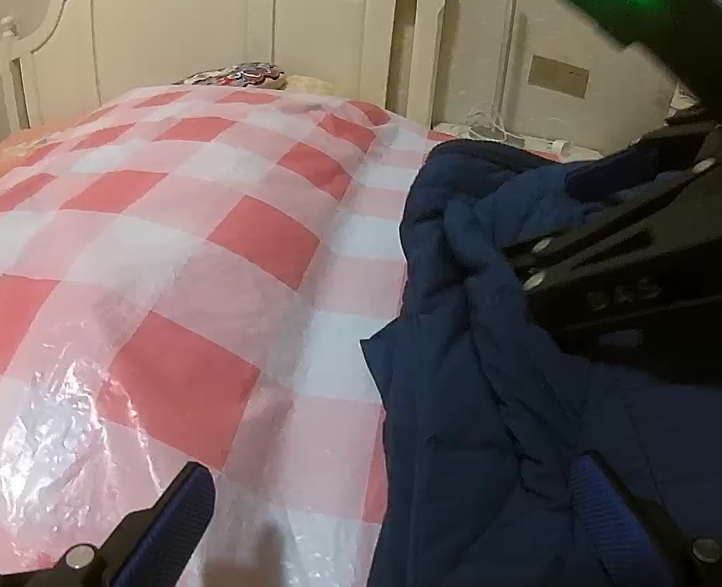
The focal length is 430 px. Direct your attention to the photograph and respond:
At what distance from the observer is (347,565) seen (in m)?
0.126

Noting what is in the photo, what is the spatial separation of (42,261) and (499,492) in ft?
0.777

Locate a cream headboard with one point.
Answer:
(226, 6)

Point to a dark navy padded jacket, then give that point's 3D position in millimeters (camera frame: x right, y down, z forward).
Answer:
(531, 444), at (45, 39, 102)

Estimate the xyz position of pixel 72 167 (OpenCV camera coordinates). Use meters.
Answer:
(-0.231, -0.107, 0.278)

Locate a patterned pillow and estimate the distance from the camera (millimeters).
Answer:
(247, 74), 858 millimeters

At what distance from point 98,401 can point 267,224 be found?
0.473 ft

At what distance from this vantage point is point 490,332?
12.7 centimetres

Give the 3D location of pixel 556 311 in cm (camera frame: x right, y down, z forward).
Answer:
(5.7, 0.4, 11.7)

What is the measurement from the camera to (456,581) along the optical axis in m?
0.080

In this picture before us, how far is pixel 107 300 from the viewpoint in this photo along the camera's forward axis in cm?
16.9

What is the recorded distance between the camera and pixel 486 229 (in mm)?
190

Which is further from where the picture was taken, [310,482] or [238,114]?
[238,114]

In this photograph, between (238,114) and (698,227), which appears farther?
(238,114)

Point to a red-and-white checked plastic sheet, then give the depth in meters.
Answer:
(149, 277), 0.185 meters

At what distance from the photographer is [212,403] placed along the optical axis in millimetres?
157

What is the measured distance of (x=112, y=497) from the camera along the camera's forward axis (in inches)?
4.54

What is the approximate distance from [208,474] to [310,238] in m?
0.181

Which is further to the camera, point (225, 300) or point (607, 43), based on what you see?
point (607, 43)

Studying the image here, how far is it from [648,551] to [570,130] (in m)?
1.303

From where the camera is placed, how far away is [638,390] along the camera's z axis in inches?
4.23
